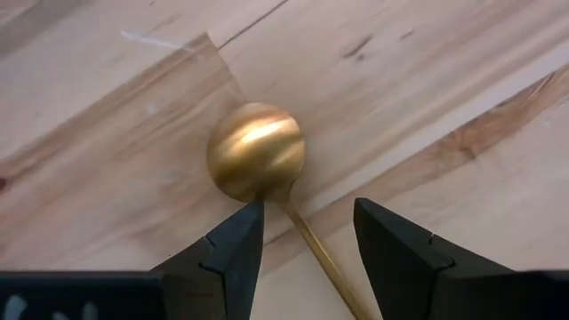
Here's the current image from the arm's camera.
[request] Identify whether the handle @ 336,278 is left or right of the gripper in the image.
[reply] right
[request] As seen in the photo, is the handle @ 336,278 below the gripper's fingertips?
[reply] yes
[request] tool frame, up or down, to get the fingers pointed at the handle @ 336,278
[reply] down
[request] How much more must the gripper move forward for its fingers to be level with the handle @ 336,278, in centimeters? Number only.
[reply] 1.3
